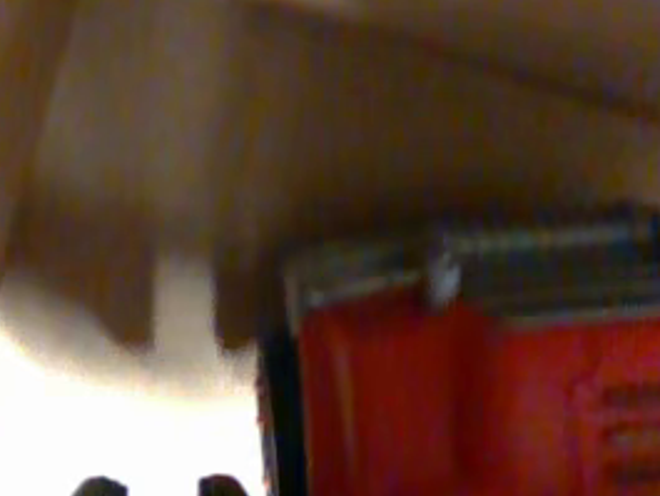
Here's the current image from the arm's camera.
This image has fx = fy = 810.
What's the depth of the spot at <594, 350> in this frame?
3.3 inches
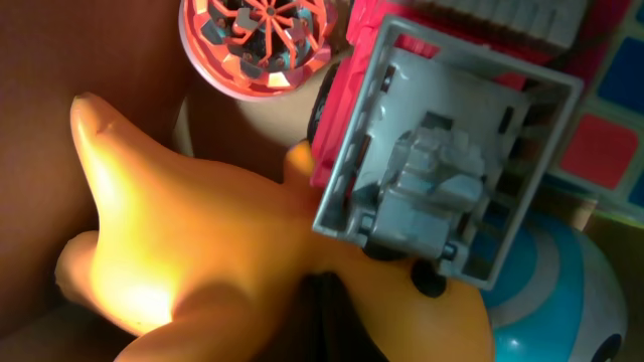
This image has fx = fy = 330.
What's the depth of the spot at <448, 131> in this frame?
2.5 inches
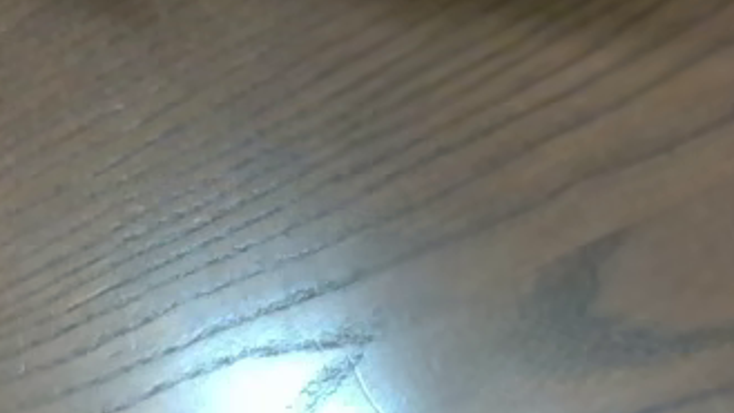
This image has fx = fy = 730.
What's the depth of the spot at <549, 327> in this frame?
8.1 inches
